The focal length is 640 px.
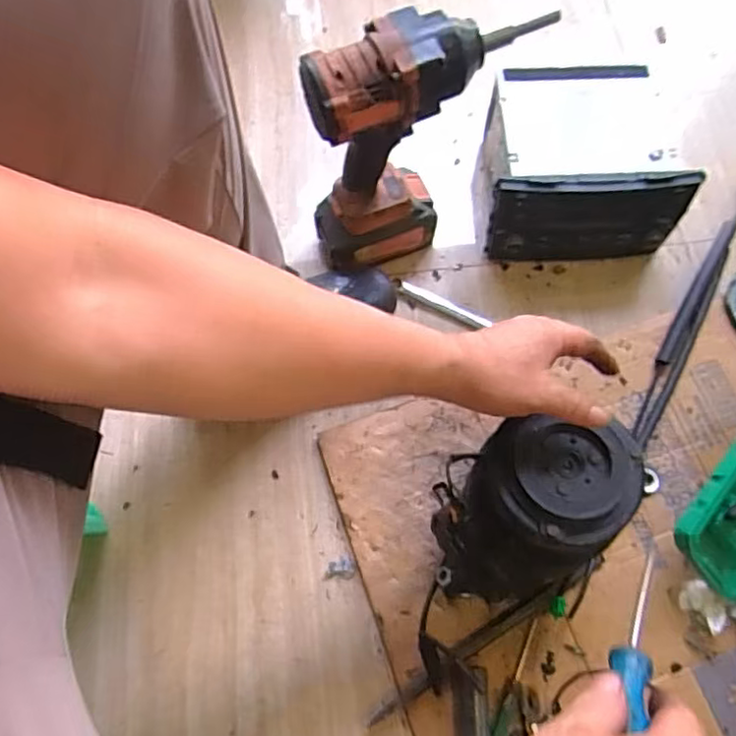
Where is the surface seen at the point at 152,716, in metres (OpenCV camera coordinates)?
(-0.201, 0.325, 0.593)

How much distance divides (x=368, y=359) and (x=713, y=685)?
49.0cm

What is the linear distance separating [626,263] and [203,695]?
0.656 meters

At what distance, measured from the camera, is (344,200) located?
66.2cm

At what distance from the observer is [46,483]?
313mm

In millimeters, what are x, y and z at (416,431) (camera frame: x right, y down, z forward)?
(52, 68, 680)

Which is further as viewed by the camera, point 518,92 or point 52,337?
point 518,92

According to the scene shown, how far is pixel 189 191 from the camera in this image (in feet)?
1.122

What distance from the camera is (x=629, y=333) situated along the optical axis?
71.9cm

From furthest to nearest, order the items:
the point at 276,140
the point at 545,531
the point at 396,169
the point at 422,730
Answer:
the point at 276,140 > the point at 396,169 > the point at 422,730 > the point at 545,531

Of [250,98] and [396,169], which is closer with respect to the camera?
[396,169]

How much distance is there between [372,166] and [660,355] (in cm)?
37.2

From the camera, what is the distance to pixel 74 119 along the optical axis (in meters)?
0.313

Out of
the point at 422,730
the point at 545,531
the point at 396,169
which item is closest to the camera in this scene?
the point at 545,531

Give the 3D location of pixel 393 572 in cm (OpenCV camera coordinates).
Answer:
(2.5, 20.1, 62.7)

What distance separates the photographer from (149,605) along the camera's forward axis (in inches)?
24.81

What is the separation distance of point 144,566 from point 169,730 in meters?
0.152

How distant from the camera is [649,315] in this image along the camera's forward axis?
2.380 feet

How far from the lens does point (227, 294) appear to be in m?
0.317

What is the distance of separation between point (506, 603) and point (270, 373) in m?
0.403

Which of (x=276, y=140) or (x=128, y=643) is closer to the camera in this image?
(x=128, y=643)

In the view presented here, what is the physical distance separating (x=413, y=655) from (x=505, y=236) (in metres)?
0.445

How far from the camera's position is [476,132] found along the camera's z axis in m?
0.862
